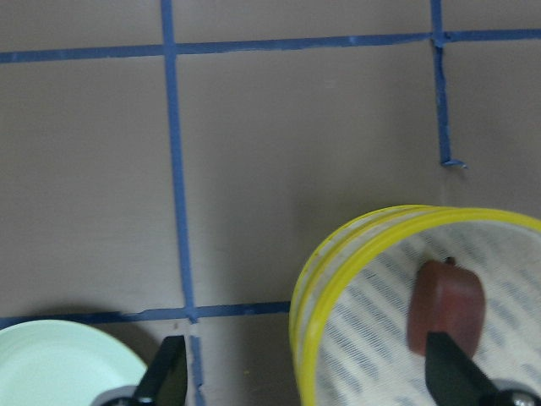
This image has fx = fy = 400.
Of the spot at (217,225) and the spot at (452,308), which is a longer way from the camera?
[A] the spot at (217,225)
[B] the spot at (452,308)

A

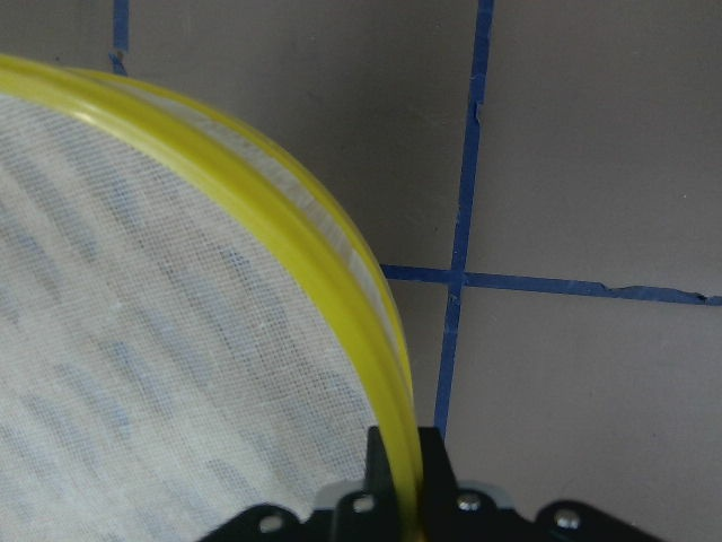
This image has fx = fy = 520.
Of the spot at (609,379) and the spot at (377,376), which is a longer way from the camera?
[A] the spot at (609,379)
[B] the spot at (377,376)

A

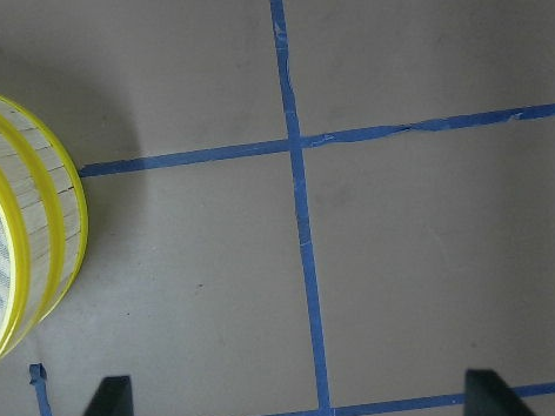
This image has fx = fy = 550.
Of the spot at (161,5) and the spot at (169,403), which is a longer way from the camera?
[A] the spot at (161,5)
[B] the spot at (169,403)

B

